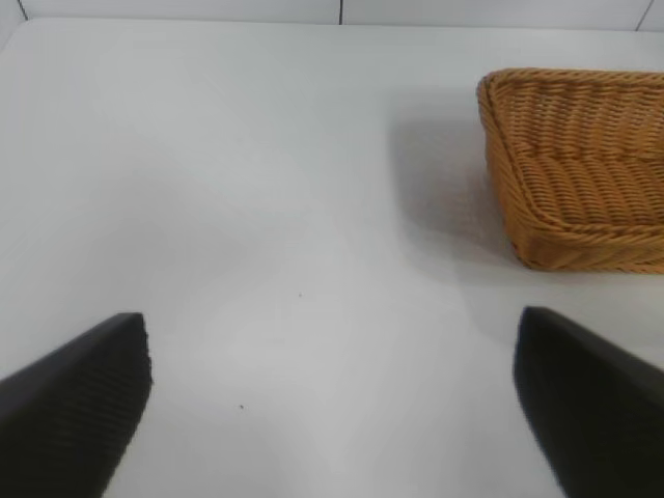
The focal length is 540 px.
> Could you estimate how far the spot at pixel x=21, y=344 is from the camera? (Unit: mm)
387
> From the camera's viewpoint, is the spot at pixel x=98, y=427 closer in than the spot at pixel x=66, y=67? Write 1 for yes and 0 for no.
1
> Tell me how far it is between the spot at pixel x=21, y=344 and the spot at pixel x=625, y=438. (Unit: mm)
410
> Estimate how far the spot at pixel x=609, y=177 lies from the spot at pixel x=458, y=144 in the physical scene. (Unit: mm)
145
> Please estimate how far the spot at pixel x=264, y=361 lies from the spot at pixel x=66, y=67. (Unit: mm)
416
